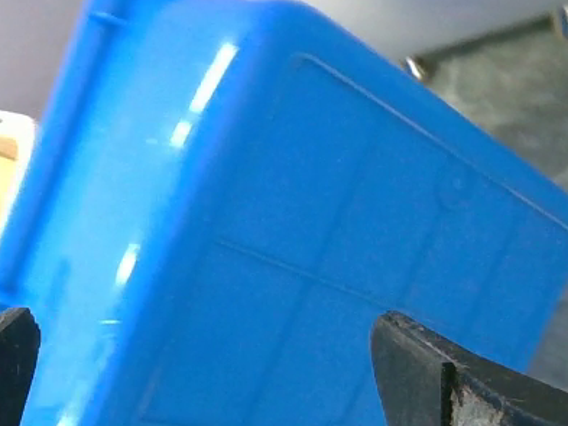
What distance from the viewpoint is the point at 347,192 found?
25.1 cm

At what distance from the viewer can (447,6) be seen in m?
0.379

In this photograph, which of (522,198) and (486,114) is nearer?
(522,198)

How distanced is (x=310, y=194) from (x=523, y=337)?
7.37 inches

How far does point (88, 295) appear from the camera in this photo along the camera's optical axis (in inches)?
9.01

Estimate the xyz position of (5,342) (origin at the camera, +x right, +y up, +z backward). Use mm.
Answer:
(-60, -28, -116)

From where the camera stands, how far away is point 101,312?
0.217 metres

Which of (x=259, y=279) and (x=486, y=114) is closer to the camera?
(x=259, y=279)

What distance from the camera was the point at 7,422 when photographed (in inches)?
4.61

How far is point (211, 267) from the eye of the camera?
22.1 cm

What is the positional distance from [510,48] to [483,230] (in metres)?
0.228

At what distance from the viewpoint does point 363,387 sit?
282 mm

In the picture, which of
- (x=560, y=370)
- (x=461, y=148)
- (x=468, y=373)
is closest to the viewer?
(x=468, y=373)

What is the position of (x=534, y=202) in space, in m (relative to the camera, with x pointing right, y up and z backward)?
(0.135, 0.005, -0.323)

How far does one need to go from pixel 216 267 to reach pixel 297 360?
0.064 m

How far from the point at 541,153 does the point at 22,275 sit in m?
0.359

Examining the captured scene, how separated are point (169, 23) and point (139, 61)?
2.2 centimetres

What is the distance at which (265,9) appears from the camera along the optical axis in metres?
0.220

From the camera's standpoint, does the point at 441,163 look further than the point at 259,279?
Yes

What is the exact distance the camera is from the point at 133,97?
0.831 feet

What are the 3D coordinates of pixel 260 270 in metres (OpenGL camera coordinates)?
(-0.010, -0.024, -0.234)

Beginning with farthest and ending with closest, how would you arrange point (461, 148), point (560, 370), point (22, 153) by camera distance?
point (22, 153)
point (560, 370)
point (461, 148)

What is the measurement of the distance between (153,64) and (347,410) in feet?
0.617
